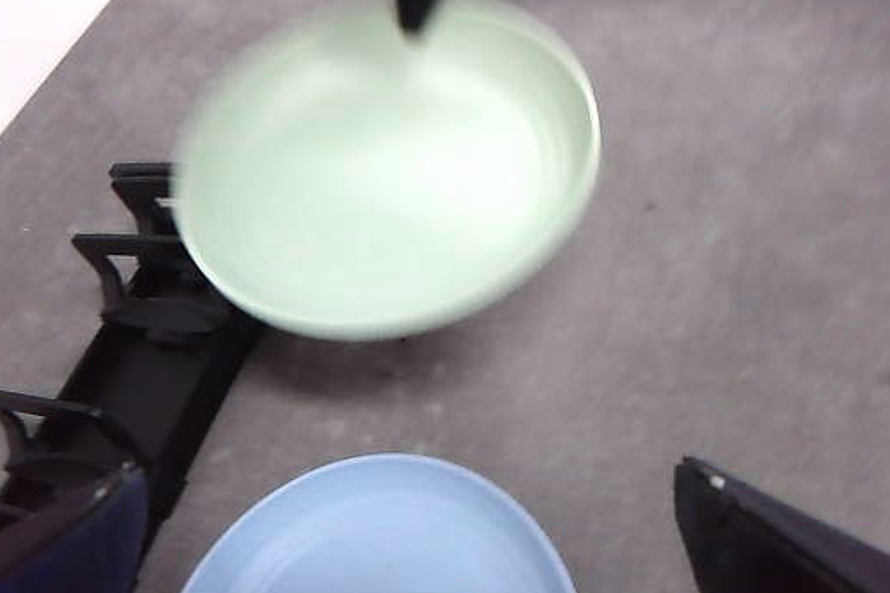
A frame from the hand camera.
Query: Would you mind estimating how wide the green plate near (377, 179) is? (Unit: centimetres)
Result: roughly 20.0 centimetres
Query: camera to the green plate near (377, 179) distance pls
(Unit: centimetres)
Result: That's 39.4 centimetres.
